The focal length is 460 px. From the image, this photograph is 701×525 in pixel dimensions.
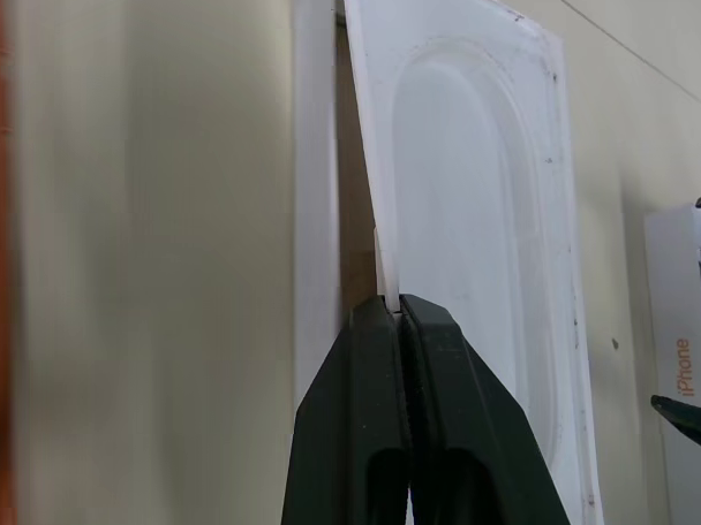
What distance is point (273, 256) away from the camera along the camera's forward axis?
12.8cm

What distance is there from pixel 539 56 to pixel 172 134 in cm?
14.3

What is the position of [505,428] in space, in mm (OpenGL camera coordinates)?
(21, -23, -62)

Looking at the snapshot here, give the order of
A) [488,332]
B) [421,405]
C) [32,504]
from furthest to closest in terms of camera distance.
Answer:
[488,332], [32,504], [421,405]

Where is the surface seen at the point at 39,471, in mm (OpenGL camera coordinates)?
(-64, -43, -92)

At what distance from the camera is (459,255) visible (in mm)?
141

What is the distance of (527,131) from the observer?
0.163 metres

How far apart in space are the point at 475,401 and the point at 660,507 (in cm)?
26.4

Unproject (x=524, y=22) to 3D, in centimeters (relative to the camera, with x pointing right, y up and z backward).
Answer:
(6.9, 9.5, -18.0)

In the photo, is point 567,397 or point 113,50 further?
point 567,397

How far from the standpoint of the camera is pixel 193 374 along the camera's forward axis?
4.46 inches

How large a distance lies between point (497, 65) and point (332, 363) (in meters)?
0.132

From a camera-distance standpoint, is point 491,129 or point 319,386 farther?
point 491,129

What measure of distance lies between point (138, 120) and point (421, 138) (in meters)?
0.078

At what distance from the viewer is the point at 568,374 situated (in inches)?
6.46

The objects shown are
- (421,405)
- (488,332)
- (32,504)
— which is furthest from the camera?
(488,332)

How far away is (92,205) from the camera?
0.351ft

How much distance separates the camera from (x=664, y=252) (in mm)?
267

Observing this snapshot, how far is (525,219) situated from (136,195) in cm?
12.4

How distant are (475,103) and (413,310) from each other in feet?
0.324

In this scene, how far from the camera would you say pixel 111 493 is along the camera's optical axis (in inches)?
3.90

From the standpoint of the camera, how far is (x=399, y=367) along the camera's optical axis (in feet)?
0.221

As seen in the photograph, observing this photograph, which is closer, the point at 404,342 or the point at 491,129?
the point at 404,342
